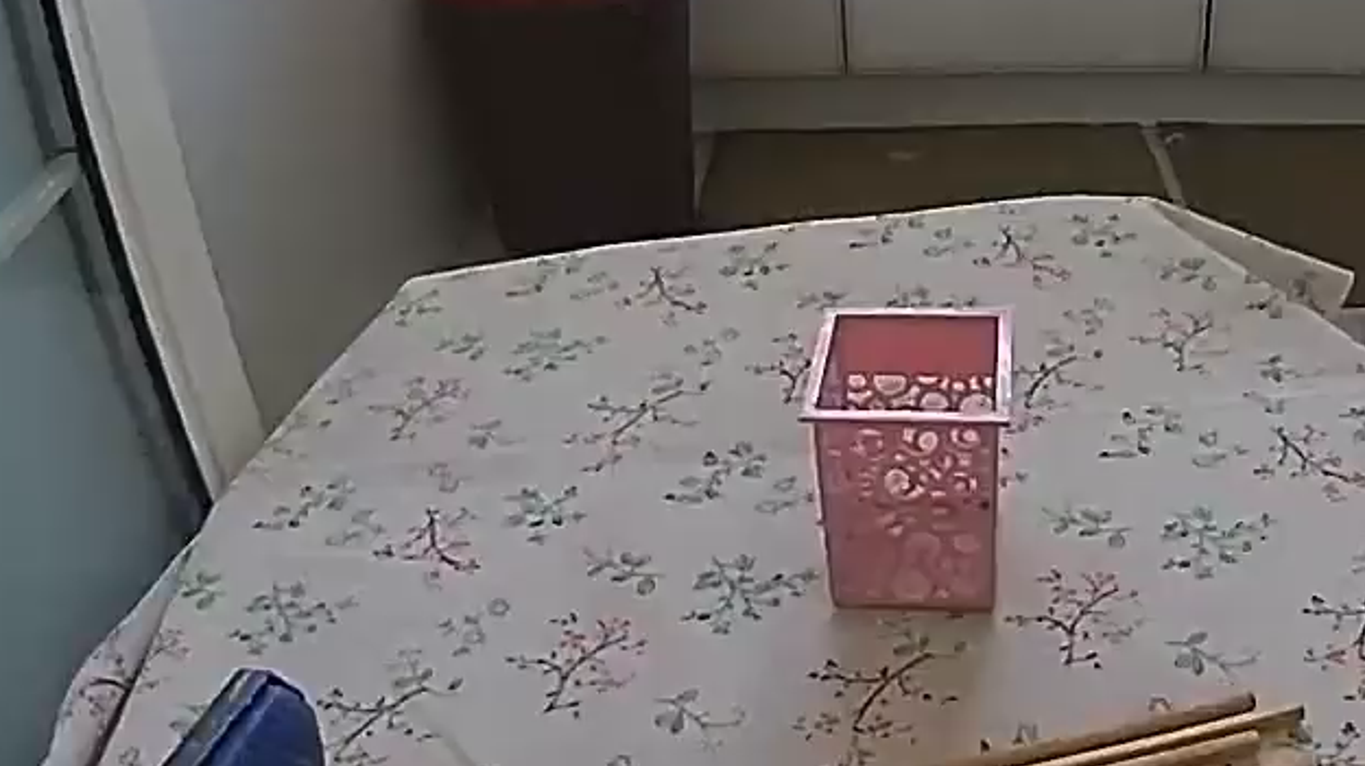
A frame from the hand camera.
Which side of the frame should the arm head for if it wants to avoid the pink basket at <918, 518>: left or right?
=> left
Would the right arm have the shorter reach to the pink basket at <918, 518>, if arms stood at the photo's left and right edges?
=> yes
